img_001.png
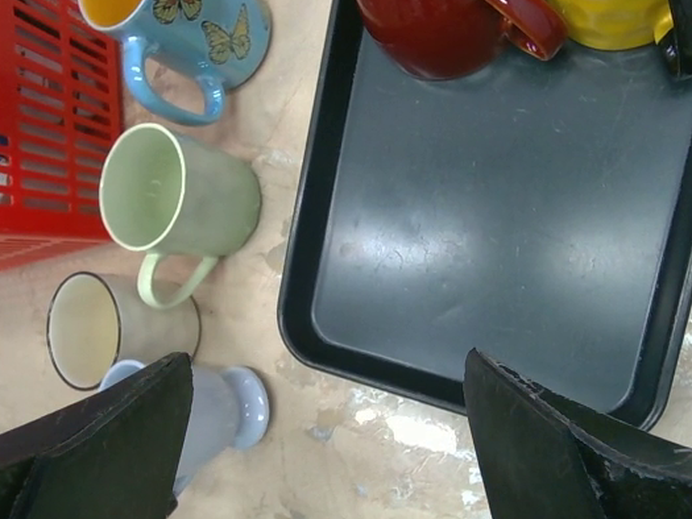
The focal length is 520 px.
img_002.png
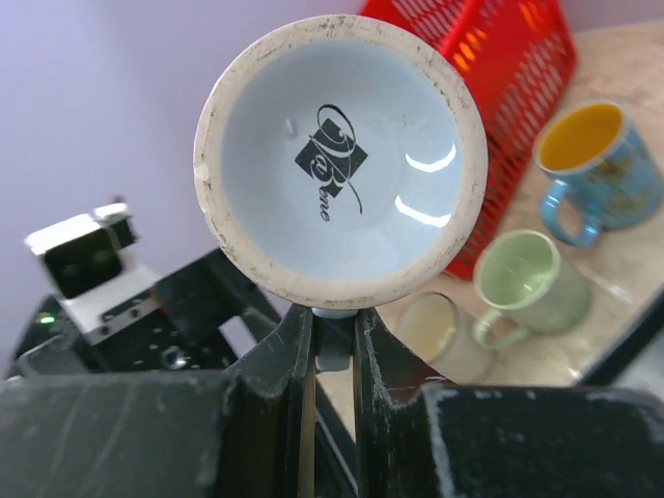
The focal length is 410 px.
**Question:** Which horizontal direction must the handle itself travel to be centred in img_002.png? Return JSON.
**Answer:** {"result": "left"}

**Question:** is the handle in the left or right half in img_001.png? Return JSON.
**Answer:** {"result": "left"}

